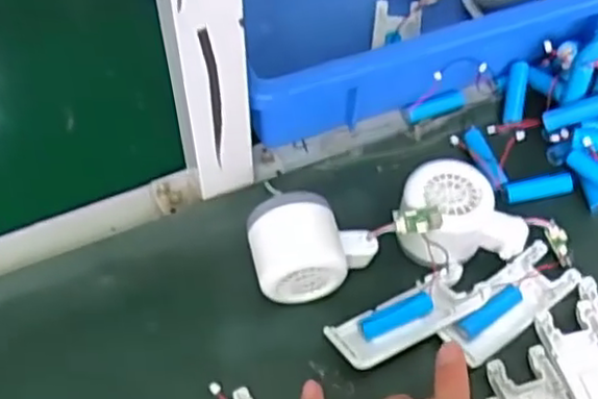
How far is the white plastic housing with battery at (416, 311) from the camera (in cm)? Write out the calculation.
Endpoints: (345, 359), (487, 287)
Real size ≈ 10.3 cm
Size in pixels = √((487 − 345)² + (359 − 287)²) = 159 px
Focal length ≈ 720 px
Depth = focal length × real size / size in pixels = 720 × 10.3 / 159 = 46.6 cm
